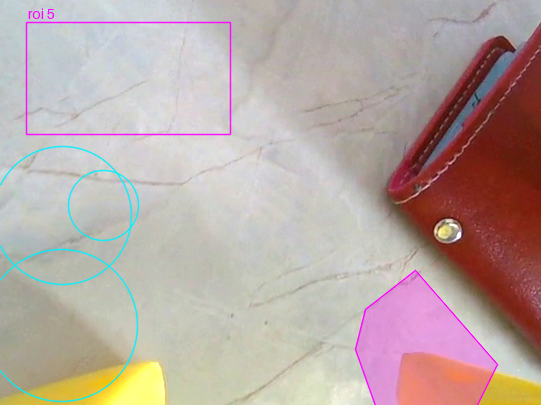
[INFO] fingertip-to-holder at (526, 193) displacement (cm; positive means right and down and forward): (+6.6, -2.3, +4.0)
